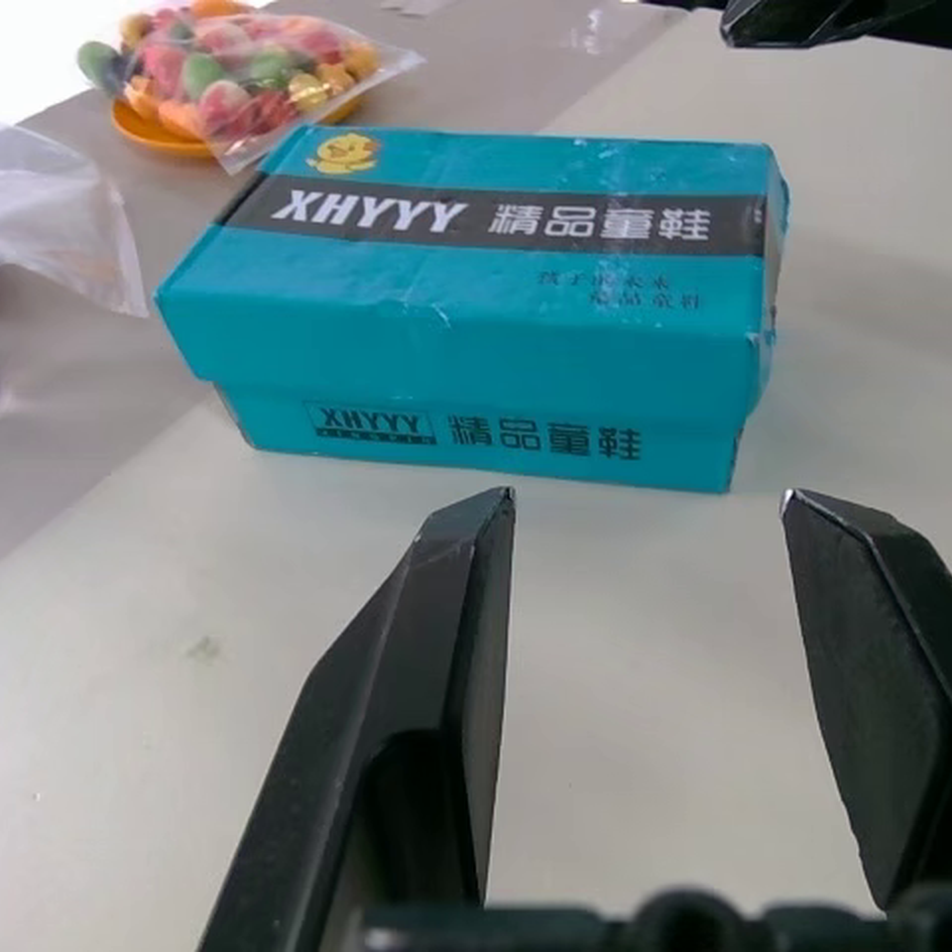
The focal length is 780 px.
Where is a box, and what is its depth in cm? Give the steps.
Location: (540, 306)
Edges: (177, 266), (772, 322)
Size in pixels = sqrt((772 - 177)^2 + (322 - 266)^2) = 598 px
Physical size ≈ 20.3 cm
Depth = focal length * physical size / size in pixels = 780 * 20.3 / 598 = 26.5 cm
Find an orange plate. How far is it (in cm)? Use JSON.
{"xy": [147, 133], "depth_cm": 48.4}
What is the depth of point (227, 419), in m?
0.34
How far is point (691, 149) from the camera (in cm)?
30.1
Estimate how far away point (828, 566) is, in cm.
8.8
